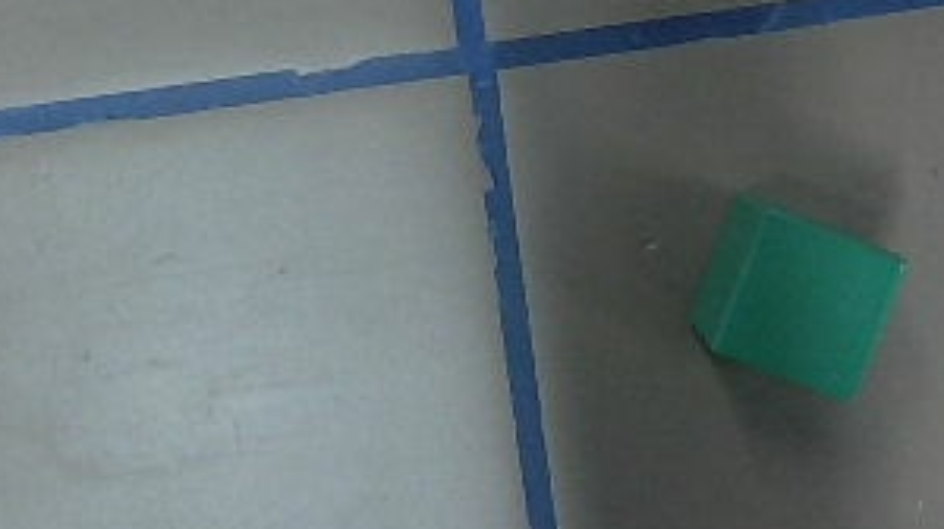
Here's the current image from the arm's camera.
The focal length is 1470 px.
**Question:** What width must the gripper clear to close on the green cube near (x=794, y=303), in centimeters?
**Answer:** Around 5.7 centimeters.

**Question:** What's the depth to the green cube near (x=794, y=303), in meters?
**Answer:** Around 0.464 meters.

